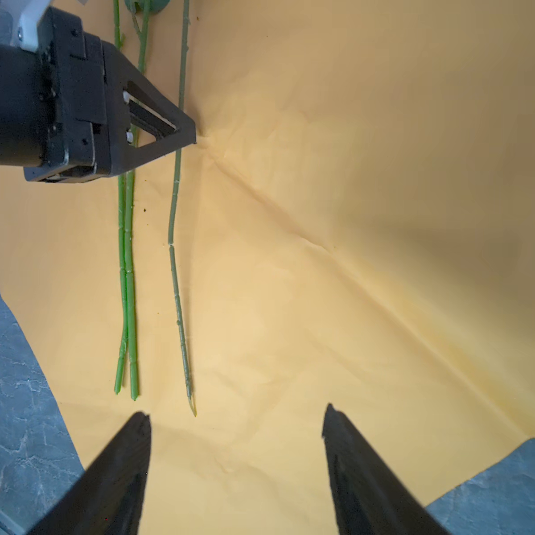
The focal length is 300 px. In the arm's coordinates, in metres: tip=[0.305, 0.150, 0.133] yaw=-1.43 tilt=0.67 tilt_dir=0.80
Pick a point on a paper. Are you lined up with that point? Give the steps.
Paper: at (360, 232)
Spot straight below the gripper: (311, 346)
Error right in the image ~ 0.032 m
Error up in the image ~ 0.070 m
Image right, in the arm's axes = (cos(yaw), sin(yaw)) = (cos(-1.43), sin(-1.43)) = (0.140, -0.990)
Image up, in the arm's axes = (-sin(yaw), cos(yaw)) = (0.990, 0.140)
Move = error right * image right + error up * image up = 0.032 * (0.140, -0.990) + 0.070 * (0.990, 0.140) = (0.074, -0.022) m
New position = tip + move = (0.305, 0.150) + (0.074, -0.022) = (0.379, 0.128) m
Distance to move = sqrt(0.074**2 + (-0.022)**2) = 0.077 m
Lined up (within 0.02 m)? 0.077 >= 0.02, so no
